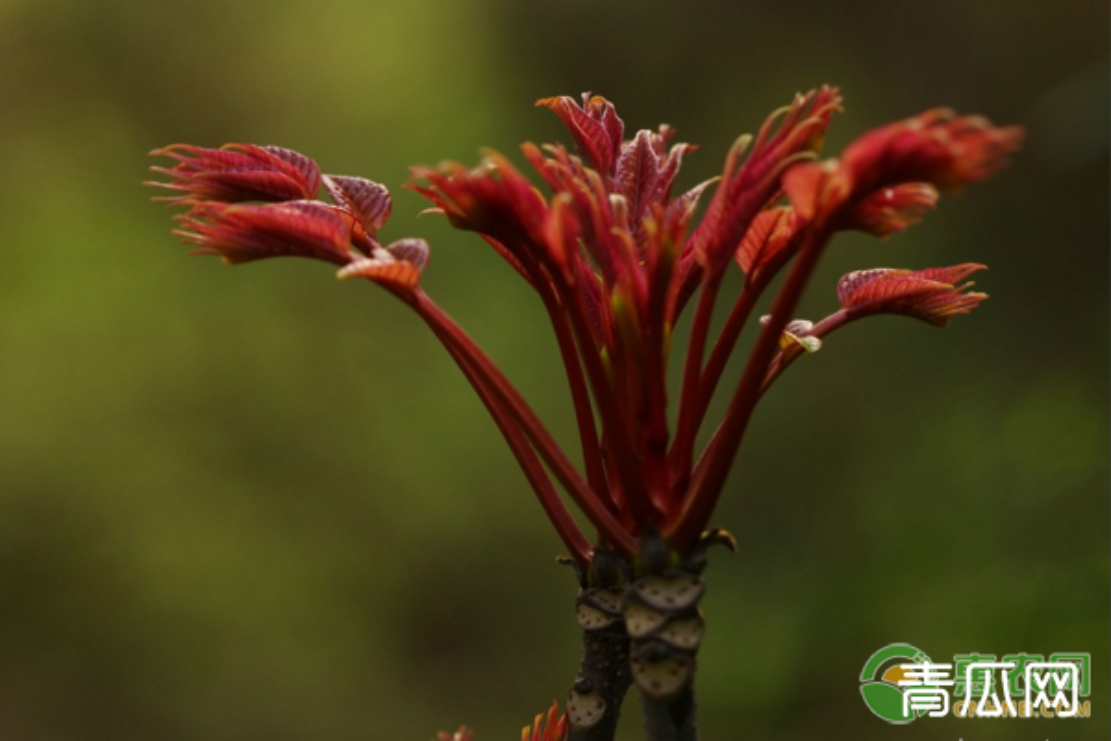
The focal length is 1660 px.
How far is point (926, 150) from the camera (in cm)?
21.0
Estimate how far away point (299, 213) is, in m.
0.23
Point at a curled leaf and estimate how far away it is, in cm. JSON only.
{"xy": [269, 230], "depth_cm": 22.9}
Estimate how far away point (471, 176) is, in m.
0.22
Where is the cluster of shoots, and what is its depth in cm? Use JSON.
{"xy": [626, 280], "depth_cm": 22.8}
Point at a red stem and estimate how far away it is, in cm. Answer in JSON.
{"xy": [745, 401], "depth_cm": 23.0}
